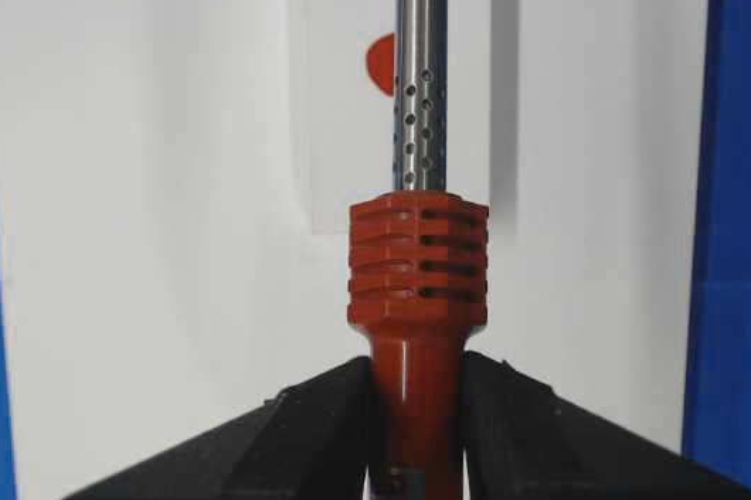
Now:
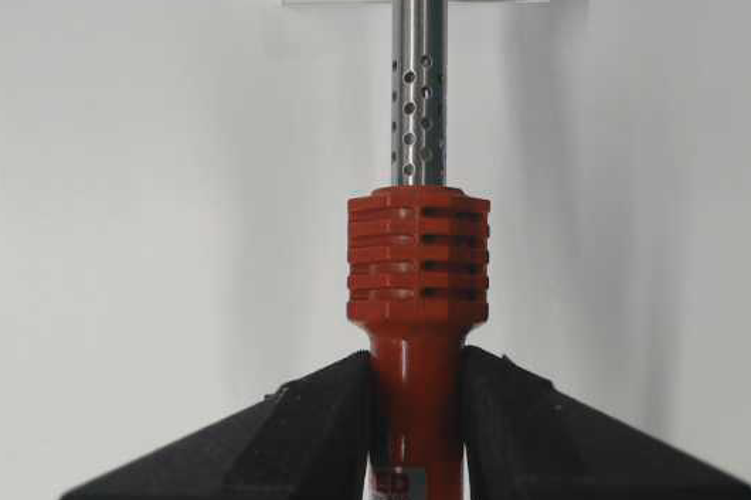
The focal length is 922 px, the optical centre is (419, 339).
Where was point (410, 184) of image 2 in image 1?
moved
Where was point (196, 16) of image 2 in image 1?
[255, 237]
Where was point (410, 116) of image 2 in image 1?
moved
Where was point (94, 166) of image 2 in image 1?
[178, 337]
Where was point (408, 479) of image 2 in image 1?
moved
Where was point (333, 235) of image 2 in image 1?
hidden
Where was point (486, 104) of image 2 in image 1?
hidden
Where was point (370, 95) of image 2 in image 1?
hidden
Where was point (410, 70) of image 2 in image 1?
moved
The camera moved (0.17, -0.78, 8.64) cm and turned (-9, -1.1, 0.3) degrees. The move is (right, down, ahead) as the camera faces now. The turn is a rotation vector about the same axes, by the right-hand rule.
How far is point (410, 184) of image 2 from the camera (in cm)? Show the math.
Match in image 1: it moved, so can't triangulate
Depth: about 15.7 cm
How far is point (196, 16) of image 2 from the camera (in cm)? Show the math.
Match in image 1: (255, 237)
Lens distortion: small
With the camera's turn undone = (255, 237) rotated by (9, 1.1, -0.3) degrees = (268, 88)
Shift in x = 268 - 196 = 72 px
Pixels from centre = 268 - 419 = -151 px
Depth = (focal length * move right - pixels from centre * move ahead) / shift = (922 * 0.17 - (-151) * 8.64) / 72 = (156.74 - (-1304.64)) / 72 = 1461.38 / 72 = 20.3 cm
